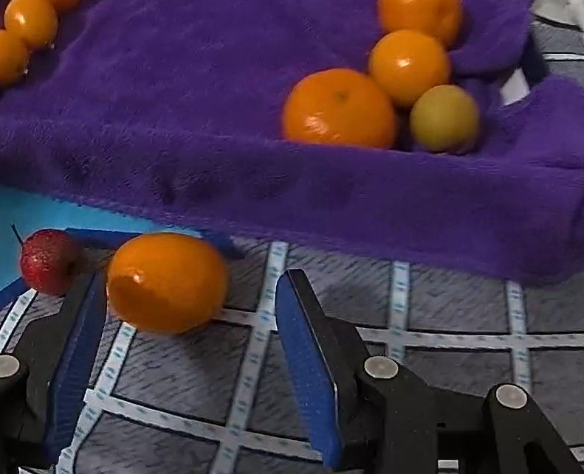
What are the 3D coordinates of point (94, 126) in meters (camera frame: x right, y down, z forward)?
(-0.065, -0.036, 0.138)

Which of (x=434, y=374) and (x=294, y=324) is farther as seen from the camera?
(x=434, y=374)

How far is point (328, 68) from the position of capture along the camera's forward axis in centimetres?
20.0

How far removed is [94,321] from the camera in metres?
0.098

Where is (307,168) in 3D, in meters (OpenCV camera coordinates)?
(0.005, -0.020, 0.136)

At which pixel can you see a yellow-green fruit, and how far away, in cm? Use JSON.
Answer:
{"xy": [444, 117], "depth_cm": 15.6}

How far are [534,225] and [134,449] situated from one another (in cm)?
13.9

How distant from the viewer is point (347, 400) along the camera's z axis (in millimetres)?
80

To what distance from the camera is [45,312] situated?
14.1 cm

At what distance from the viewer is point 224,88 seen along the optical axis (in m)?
0.195

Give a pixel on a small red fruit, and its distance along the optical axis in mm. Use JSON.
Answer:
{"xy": [52, 261], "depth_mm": 136}

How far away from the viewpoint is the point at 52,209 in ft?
0.535

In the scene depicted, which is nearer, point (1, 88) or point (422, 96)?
point (422, 96)

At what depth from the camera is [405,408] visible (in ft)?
0.252

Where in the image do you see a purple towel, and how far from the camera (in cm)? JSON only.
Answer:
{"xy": [224, 17], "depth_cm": 22.6}

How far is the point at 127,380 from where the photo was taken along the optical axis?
0.429 feet

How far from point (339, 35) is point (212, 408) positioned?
18.1 centimetres

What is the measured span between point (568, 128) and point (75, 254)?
0.177 metres

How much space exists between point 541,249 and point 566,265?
1.7 cm

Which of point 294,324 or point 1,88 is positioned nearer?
point 294,324
